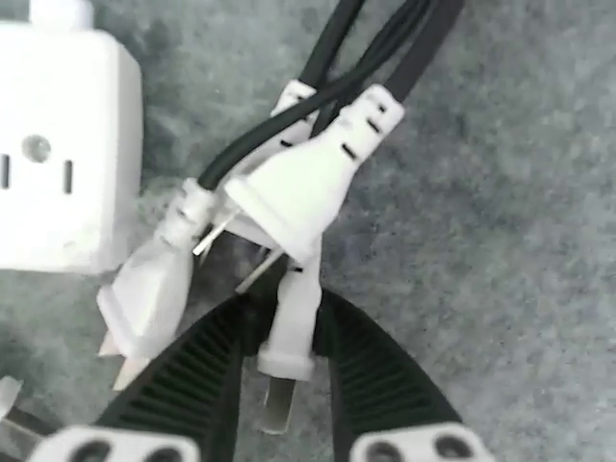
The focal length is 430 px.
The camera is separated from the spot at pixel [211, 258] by 11.8 cm.
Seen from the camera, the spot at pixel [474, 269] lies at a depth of 13.1 cm.
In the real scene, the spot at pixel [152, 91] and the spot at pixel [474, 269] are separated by 10.2 cm, point to point.
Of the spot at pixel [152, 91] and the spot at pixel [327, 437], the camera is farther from the spot at pixel [327, 437].
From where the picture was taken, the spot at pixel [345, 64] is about 11.5 cm away.
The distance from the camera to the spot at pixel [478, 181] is 12.6 cm.
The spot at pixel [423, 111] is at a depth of 12.0 cm.
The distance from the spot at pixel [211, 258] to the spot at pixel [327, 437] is 6.6 cm.
